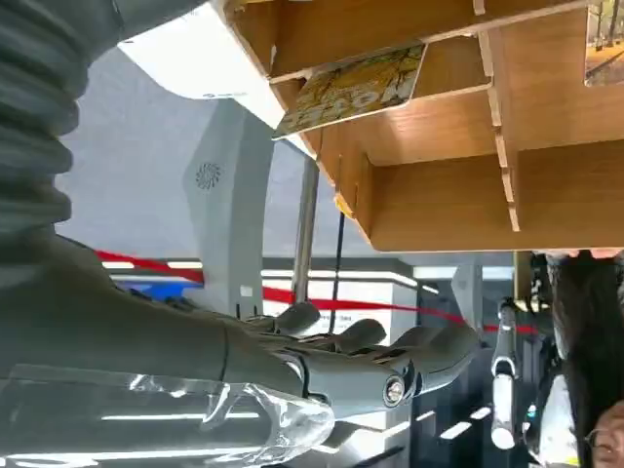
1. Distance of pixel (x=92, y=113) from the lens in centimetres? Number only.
229.3
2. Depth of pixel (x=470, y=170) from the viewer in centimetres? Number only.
26.7
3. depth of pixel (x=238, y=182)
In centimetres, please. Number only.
136.0
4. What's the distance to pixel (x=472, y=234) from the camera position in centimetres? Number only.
25.6
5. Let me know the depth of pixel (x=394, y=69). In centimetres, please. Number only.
15.7
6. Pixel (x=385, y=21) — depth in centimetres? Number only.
17.4
